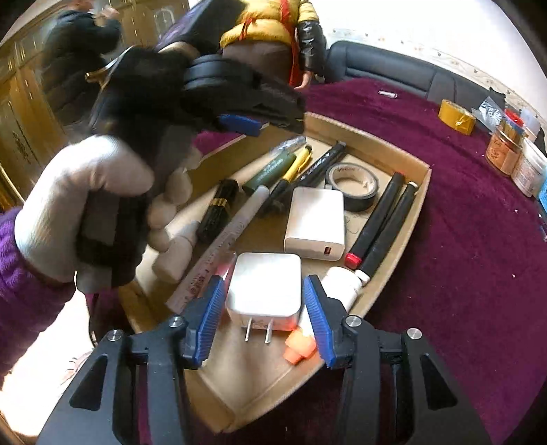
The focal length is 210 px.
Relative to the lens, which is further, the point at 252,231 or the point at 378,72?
the point at 378,72

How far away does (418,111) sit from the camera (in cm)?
38.5

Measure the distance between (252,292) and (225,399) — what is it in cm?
8.2

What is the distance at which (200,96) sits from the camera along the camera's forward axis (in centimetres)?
8.3

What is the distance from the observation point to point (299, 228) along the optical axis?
0.16 metres

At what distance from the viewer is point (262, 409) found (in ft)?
0.26

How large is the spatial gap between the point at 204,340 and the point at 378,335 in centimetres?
7.0

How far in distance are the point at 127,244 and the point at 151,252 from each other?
93mm

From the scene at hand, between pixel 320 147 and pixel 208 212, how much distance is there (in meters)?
0.18

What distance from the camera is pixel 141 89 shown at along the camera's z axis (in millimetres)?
68

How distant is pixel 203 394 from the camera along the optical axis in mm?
98

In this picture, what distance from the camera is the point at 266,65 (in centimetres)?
70.7

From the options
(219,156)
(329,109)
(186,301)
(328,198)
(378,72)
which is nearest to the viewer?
(186,301)

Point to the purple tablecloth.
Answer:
[482,275]

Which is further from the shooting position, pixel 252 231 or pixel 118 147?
pixel 252 231

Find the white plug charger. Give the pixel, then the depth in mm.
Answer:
[262,291], 133 mm

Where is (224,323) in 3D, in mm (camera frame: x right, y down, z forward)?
(-36, 75, 144)

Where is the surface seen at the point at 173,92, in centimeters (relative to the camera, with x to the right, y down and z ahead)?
(-4.6, -6.0, 7.8)

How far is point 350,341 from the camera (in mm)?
68
